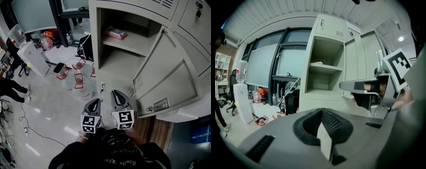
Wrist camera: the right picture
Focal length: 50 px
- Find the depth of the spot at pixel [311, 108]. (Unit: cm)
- Depth: 29.1 cm.
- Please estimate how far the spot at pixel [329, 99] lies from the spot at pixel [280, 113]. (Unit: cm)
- I get 99.2 cm.
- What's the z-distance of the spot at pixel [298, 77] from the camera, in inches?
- 38.1 in, roughly.
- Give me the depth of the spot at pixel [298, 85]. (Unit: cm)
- Roughly 107.3 cm.
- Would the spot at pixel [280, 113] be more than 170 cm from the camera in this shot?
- No
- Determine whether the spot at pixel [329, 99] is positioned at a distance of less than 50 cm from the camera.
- Yes
